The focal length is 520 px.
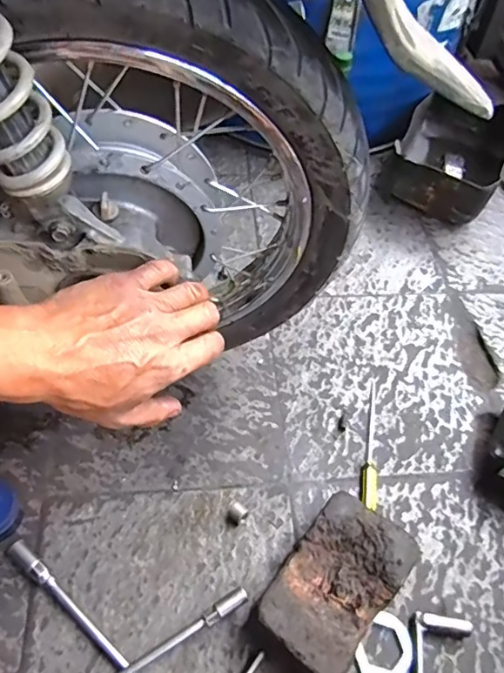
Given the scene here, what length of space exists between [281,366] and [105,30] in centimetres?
50.1

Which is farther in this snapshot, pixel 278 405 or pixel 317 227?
pixel 278 405

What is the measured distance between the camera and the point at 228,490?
64.2cm

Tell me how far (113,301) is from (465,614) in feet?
1.709

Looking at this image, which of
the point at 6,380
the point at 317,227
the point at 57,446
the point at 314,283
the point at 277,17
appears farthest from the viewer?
the point at 57,446

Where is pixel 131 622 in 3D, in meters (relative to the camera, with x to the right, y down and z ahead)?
(-0.130, 0.306, 0.552)

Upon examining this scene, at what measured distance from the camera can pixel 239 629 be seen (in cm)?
55.6

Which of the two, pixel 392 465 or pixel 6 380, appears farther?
pixel 392 465

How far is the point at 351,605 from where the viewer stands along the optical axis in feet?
1.811

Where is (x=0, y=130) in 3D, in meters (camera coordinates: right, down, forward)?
(-0.154, -0.126, 0.318)

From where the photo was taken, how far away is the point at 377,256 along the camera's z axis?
0.889 m

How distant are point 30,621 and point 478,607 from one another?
1.610 ft

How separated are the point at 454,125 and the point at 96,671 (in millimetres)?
1086

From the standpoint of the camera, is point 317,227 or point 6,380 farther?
point 317,227

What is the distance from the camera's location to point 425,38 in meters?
0.380

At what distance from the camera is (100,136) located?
45.7cm

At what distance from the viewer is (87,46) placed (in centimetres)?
35.5

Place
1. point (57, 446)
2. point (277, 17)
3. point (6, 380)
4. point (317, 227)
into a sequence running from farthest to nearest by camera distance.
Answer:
point (57, 446), point (317, 227), point (277, 17), point (6, 380)

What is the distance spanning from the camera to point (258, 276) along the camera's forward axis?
604 mm

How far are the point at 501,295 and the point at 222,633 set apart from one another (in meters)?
0.658

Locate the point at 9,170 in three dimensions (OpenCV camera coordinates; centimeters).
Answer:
(-16.0, -10.9, 34.2)

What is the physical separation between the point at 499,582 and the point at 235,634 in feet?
1.010

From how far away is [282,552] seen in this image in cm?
60.5
